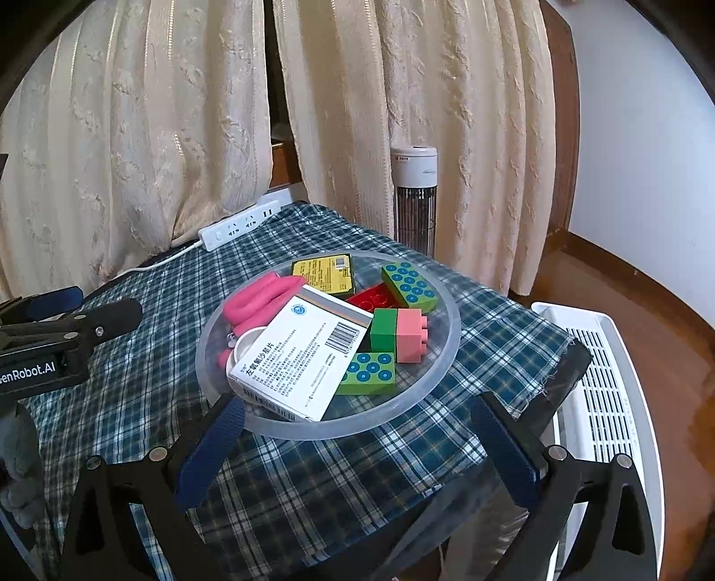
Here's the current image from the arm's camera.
**depth of the point at 204,268**
About 414 mm.

**How far back from the lens is the point at 333,518?**
Approximately 127 mm.

**Camera-to-point at 473,288 range?**
283 mm from the camera.

**What's the additional depth of the point at 515,264 compared with the point at 266,239?**
I'd say 787 mm.

